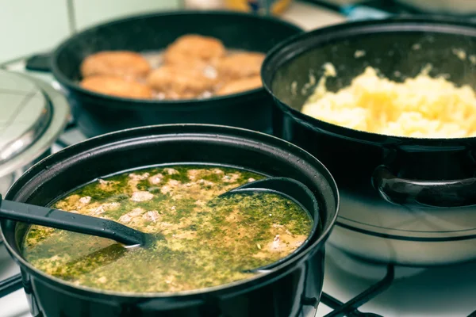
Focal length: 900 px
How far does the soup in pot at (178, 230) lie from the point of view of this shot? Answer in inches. approximately 26.4 inches
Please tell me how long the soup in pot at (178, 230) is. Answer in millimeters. approximately 212 millimeters
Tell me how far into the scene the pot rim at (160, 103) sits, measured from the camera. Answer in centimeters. approximately 83.8 centimeters
